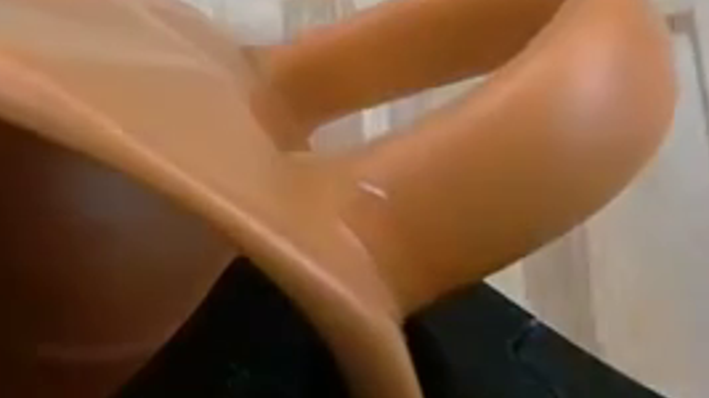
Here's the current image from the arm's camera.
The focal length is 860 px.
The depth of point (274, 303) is 7.9 centimetres.
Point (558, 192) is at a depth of 8.2 centimetres.
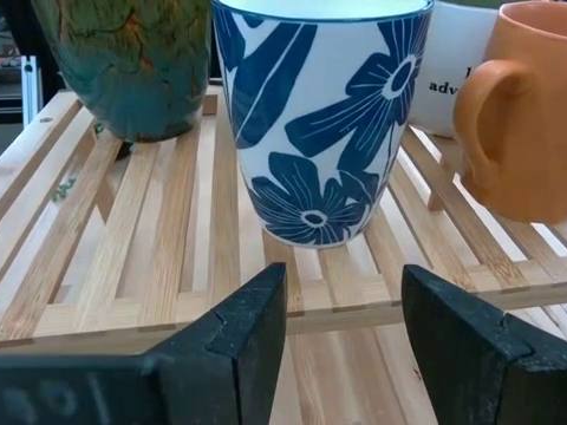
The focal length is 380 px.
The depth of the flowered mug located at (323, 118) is 14.0 centimetres.
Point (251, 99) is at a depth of 14.6 centimetres.
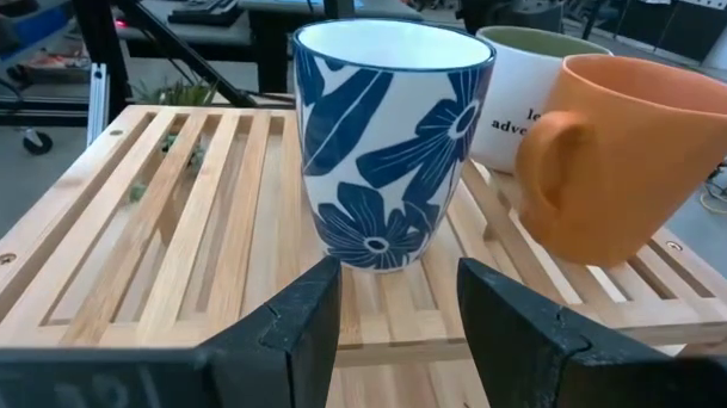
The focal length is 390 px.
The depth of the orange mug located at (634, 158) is 17.9 centimetres.
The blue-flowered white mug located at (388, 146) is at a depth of 14.6 centimetres.
